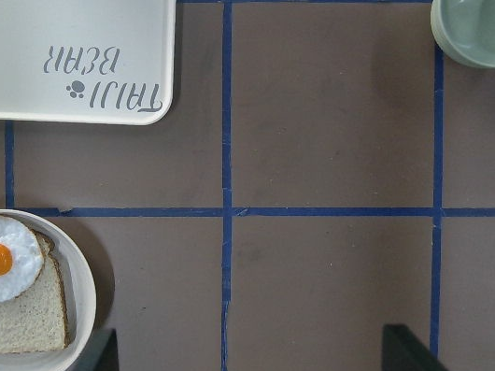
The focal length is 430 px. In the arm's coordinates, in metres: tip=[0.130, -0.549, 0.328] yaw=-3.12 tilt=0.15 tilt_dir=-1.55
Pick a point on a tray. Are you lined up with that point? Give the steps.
Tray: at (58, 38)
Spot straight below the gripper: (227, 240)
Offset right in the image ≈ -0.182 m
Offset up in the image ≈ 0.227 m
Image right, in the arm's axes = (cos(yaw), sin(yaw)) = (cos(-3.12), sin(-3.12)) = (-1.000, -0.022)
Image up, in the arm's axes = (-sin(yaw), cos(yaw)) = (0.022, -1.000)
Move = offset right · image right + offset up · image up = -0.182 · (-1.000, -0.022) + 0.227 · (0.022, -1.000) = (0.187, -0.223) m
New position = tip + move = (0.130, -0.549) + (0.187, -0.223) = (0.317, -0.772) m
Distance to move = √(0.187² + (-0.223)²) = 0.291 m
Lined up (within 0.02 m)? 0.291 ≥ 0.02, so no
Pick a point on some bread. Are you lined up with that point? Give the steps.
Bread: at (29, 323)
Spot straight below the gripper: (227, 240)
Offset right in the image ≈ -0.218 m
Offset up in the image ≈ -0.085 m
Image right, in the arm's axes = (cos(yaw), sin(yaw)) = (cos(-3.12), sin(-3.12)) = (-1.000, -0.022)
Image up, in the arm's axes = (-sin(yaw), cos(yaw)) = (0.022, -1.000)
Move = offset right · image right + offset up · image up = -0.218 · (-1.000, -0.022) + (-0.085) · (0.022, -1.000) = (0.216, 0.090) m
New position = tip + move = (0.130, -0.549) + (0.216, 0.090) = (0.346, -0.459) m
Distance to move = √(0.216² + 0.090²) = 0.234 m
Lined up (within 0.02 m)? 0.234 ≥ 0.02, so no
